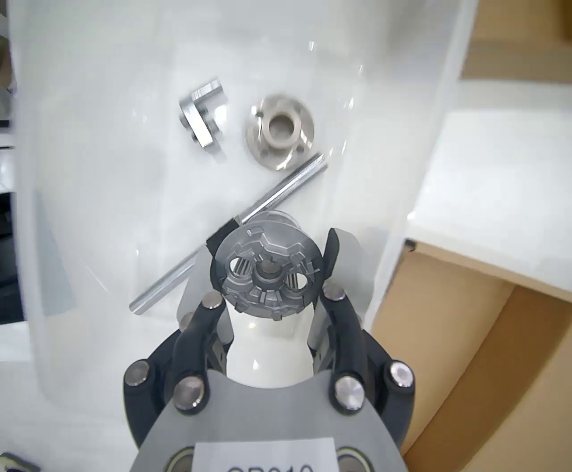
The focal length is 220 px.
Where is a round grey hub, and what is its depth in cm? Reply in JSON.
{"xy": [268, 273], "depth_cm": 11.3}
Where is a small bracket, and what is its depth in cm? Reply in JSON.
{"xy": [201, 118], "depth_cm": 16.9}
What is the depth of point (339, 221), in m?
0.204
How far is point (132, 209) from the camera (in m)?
0.195
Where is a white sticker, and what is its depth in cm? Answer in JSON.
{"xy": [263, 456], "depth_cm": 4.6}
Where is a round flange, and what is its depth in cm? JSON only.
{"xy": [279, 132], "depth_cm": 17.9}
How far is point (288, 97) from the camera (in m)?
0.178
